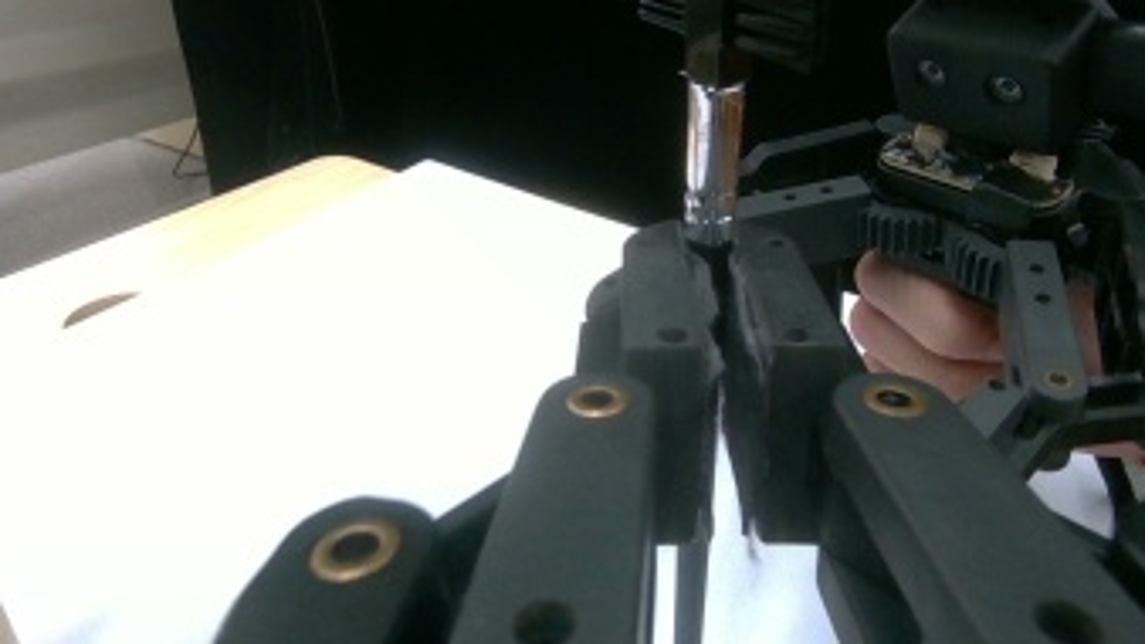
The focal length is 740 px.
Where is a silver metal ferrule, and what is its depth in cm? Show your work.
Position in the image: (716, 103)
Opposite edges: (711, 245), (716, 89)
Apparent span = sqrt((716 - 711)^2 + (245 - 89)^2) = 156 px
Real span: about 2.1 cm
Depth = focal length * real span / apparent span = 740 * 2.1 / 156 = 10.0 cm
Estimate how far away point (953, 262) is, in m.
0.178
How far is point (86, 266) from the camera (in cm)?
44.2
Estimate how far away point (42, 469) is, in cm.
28.5
